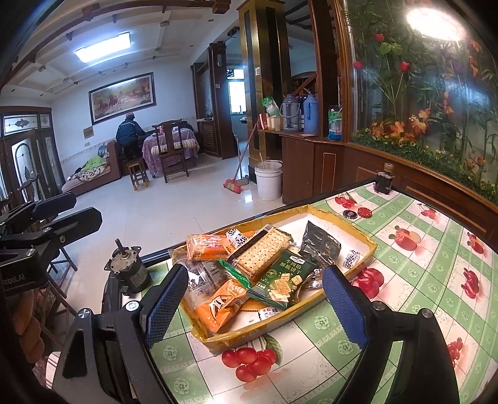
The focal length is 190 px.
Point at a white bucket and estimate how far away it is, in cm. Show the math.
Pixel: (268, 180)
Opposite edges: (268, 160), (268, 200)
Size in the image = 200 - 160 = 40 px
True size ~ 45.3 cm
Depth = focal length * true size / size in the image = 190 * 45.3 / 40 = 215.2 cm
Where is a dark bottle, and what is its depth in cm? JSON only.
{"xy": [383, 180], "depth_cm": 48.9}
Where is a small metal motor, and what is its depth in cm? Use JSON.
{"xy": [127, 270], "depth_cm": 23.4}
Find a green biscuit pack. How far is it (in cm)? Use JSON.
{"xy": [286, 273], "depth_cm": 22.9}
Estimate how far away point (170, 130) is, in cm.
254.7
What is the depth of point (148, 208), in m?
2.137
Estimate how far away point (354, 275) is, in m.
0.257
